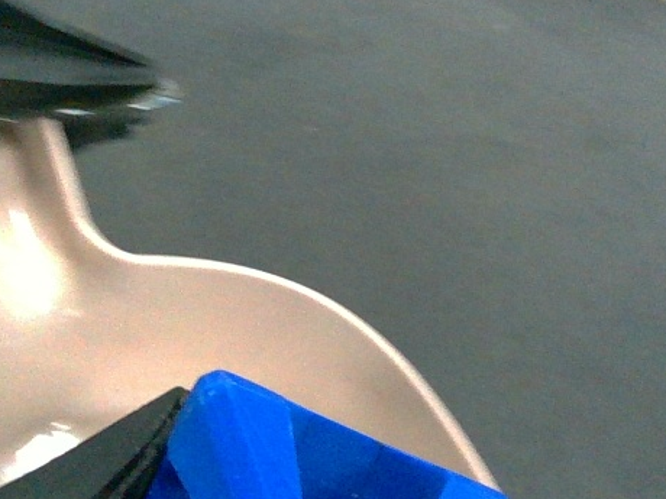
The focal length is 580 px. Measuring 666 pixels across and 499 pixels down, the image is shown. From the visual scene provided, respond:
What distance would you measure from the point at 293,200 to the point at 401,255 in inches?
4.08

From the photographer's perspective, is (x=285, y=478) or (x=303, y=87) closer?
(x=285, y=478)

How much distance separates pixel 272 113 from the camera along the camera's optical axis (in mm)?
578

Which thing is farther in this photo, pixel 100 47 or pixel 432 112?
pixel 432 112

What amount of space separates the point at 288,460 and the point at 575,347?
17.63 inches

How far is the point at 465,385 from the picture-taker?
0.410m

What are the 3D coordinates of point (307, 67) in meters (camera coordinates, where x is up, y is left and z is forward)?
(0.203, 0.028, 0.654)

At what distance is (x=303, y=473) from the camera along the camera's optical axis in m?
0.081

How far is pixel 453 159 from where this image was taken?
1.997 ft

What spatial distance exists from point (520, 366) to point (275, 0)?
1.777ft

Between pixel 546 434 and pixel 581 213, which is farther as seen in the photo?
pixel 581 213

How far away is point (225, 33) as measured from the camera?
2.137ft

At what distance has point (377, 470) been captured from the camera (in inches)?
3.21

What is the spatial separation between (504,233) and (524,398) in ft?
0.599

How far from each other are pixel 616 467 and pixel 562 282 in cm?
17.7

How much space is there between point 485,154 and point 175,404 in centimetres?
59.2

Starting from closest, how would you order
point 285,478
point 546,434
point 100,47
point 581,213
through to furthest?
point 285,478 → point 100,47 → point 546,434 → point 581,213

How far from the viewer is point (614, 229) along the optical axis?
600 millimetres

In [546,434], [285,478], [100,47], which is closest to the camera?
[285,478]

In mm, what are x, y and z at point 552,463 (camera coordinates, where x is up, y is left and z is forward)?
(-144, -147, 382)

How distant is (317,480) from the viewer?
0.082 meters

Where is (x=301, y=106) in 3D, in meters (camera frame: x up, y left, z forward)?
(0.147, 0.032, 0.600)

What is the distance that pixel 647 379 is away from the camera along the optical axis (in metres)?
0.463
